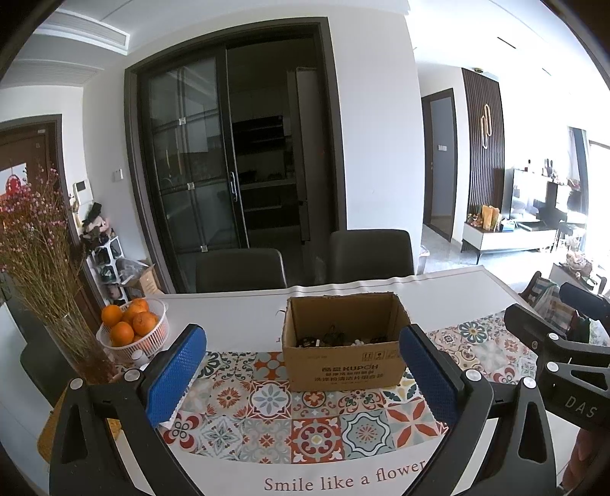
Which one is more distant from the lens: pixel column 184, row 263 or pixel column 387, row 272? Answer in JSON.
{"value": "pixel column 184, row 263"}
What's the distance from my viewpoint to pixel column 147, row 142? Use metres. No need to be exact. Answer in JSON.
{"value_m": 1.3}
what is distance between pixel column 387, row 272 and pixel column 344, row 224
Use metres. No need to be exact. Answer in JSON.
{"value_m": 0.7}
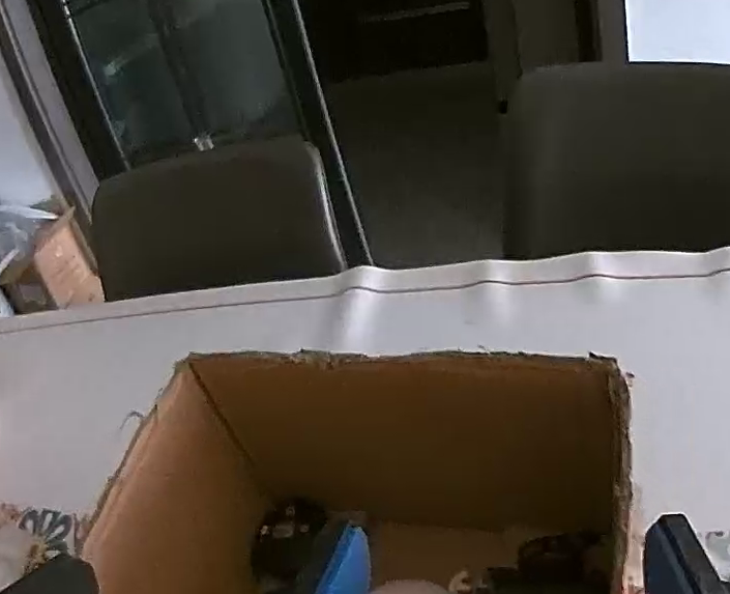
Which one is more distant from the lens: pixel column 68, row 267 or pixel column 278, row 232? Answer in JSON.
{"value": "pixel column 68, row 267"}
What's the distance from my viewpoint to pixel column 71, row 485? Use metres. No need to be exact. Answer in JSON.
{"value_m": 0.5}
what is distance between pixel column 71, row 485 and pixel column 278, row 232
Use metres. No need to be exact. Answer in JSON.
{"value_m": 0.3}
